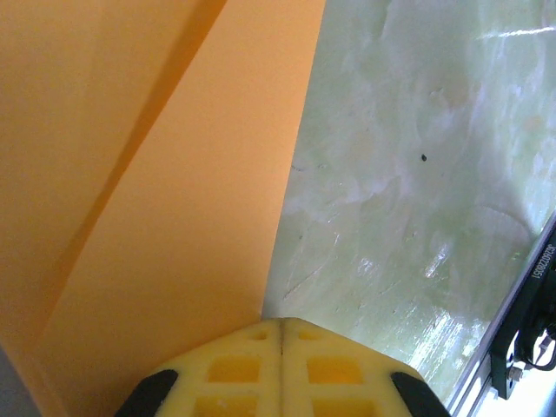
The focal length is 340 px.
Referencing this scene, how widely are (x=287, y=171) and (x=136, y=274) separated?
0.138 ft

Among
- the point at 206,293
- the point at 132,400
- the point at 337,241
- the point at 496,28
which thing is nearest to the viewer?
the point at 132,400

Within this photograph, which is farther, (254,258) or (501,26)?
(501,26)

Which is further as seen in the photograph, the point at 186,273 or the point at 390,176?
the point at 390,176

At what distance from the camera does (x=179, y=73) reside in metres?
0.064

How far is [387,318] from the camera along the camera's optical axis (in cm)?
13.7

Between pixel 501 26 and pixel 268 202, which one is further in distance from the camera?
pixel 501 26

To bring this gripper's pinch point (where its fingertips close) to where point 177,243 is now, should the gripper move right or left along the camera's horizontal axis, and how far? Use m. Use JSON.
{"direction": "left", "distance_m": 0.022}

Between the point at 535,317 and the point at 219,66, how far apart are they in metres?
0.324

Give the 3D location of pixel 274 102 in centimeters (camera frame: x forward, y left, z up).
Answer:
(7.9, 0.1, 2.5)

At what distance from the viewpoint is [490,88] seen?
0.160 m

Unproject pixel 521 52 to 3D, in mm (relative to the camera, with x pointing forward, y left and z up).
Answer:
(176, -127, 81)

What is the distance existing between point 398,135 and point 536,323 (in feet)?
0.854

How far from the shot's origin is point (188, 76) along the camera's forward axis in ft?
0.212

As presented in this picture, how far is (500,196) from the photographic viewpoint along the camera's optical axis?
0.650 ft

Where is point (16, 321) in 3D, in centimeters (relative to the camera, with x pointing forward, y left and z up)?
(5.5, 4.2, -1.8)

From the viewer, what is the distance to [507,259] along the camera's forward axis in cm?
23.2

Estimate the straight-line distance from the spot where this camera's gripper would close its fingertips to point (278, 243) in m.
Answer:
0.021

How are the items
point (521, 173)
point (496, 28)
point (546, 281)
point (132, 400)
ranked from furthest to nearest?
1. point (546, 281)
2. point (521, 173)
3. point (496, 28)
4. point (132, 400)

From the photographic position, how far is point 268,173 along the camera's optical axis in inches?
3.22

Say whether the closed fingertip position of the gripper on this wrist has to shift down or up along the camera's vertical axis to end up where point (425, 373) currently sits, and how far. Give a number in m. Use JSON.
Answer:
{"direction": "down", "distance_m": 0.056}

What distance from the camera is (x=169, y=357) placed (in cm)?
7.3

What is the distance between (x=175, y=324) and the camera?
0.072 meters

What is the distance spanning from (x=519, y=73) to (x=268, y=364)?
202 millimetres

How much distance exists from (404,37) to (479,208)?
11.1 cm

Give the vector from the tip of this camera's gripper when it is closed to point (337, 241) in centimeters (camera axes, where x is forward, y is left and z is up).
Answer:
(1.1, -1.7, 1.9)

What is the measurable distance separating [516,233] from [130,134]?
260 millimetres
